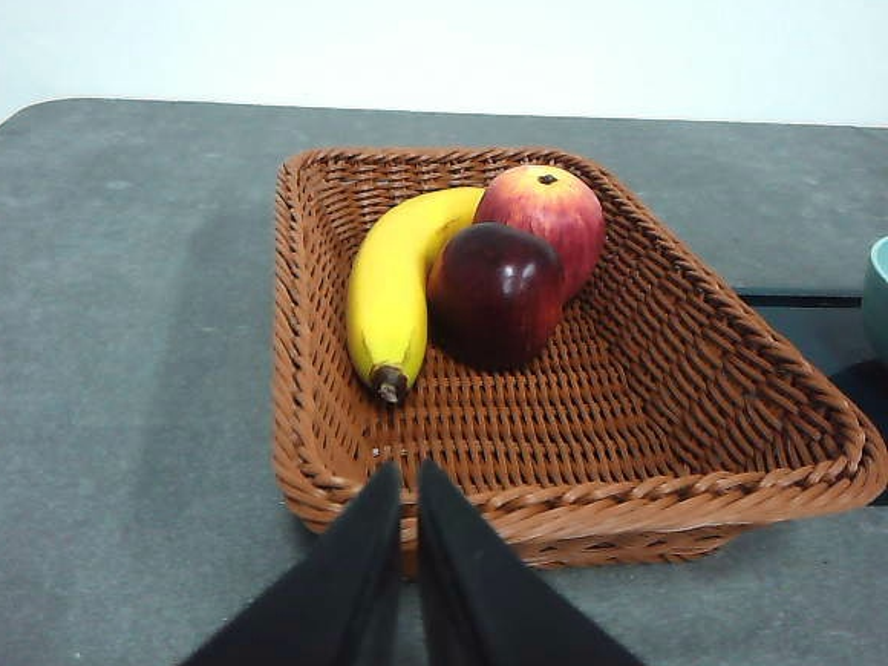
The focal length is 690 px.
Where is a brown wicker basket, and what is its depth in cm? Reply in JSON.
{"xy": [668, 427], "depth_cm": 30.2}
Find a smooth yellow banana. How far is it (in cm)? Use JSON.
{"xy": [403, 244], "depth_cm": 35.1}
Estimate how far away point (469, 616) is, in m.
0.07
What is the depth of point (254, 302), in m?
0.39
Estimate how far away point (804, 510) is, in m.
0.20
